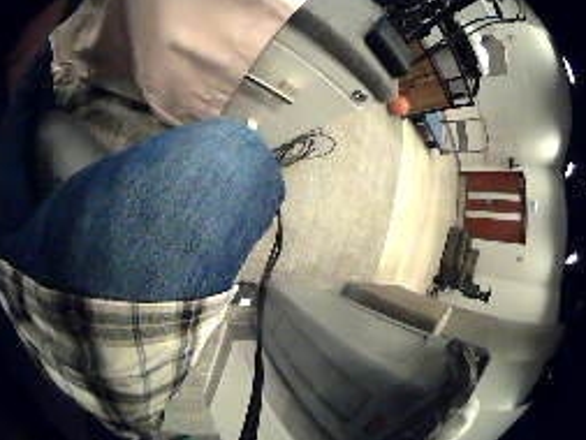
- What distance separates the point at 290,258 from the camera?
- ~82.2cm
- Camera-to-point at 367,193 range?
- ~107.3cm
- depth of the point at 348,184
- ~97.6cm
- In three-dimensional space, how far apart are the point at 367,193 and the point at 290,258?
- ~65.0cm
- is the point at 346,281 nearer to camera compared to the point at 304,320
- no
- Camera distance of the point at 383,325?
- ~56.6cm
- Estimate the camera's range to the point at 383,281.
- ~144.3cm
